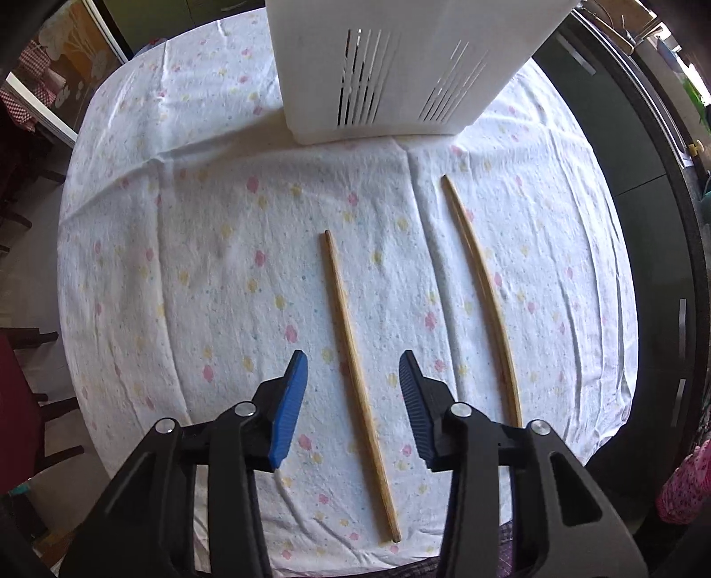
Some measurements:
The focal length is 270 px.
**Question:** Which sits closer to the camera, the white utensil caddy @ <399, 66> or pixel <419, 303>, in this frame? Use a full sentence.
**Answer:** From the camera's viewpoint, the closer of the white utensil caddy @ <399, 66> and pixel <419, 303> is the white utensil caddy @ <399, 66>.

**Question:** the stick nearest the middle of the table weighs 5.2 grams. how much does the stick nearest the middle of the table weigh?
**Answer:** it weighs 5.2 grams.

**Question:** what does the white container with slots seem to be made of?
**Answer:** it looks like it's made of plastic.

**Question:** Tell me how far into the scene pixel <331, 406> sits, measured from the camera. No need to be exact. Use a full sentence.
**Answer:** In camera coordinates, pixel <331, 406> has a depth of 0.16m.

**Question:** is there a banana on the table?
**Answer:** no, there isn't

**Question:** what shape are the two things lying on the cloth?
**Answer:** they're long, thin and straight-ish, like sticks.

